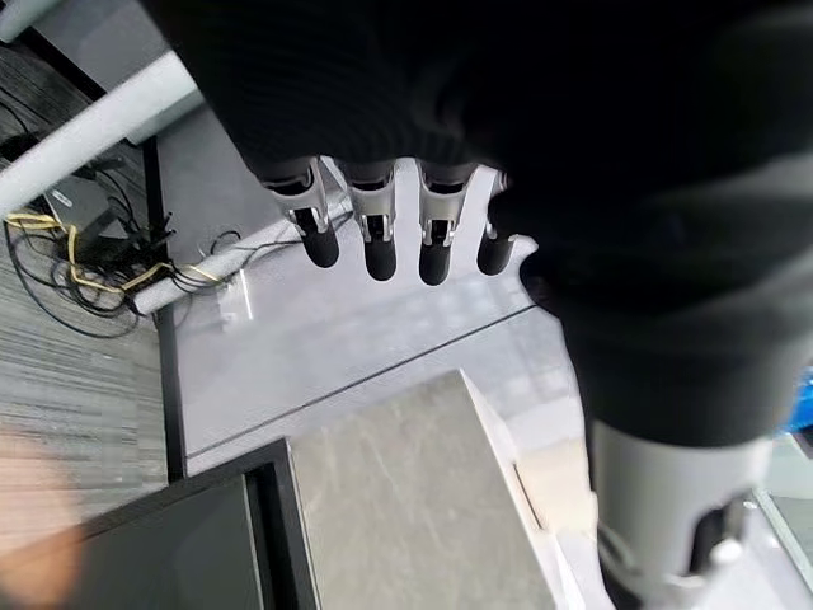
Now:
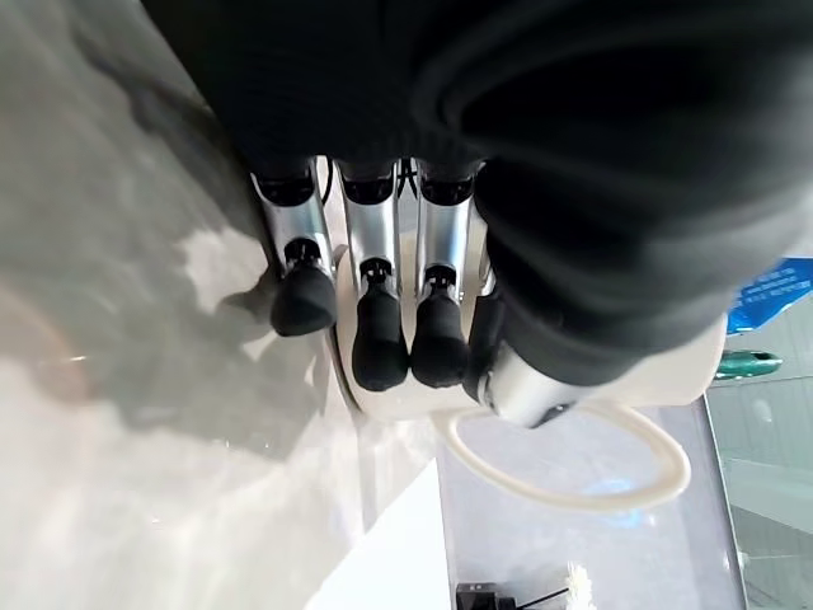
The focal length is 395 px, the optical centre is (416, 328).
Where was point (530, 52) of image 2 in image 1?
on the gripper
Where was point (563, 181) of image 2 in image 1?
on the gripper
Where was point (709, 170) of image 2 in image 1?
on the gripper
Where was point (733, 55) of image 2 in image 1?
on the gripper
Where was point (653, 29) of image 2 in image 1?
on the gripper
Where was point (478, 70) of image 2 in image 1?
on the gripper
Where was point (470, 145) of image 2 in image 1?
on the gripper
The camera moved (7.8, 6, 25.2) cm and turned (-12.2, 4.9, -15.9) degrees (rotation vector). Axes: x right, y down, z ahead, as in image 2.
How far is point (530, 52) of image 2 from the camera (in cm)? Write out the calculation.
Same point in image 1: it moves with the camera, so can't triangulate
Estimated depth: about 4.6 cm
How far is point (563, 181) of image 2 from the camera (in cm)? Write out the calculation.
Same point in image 1: it moves with the camera, so can't triangulate
Estimated depth: about 5.5 cm
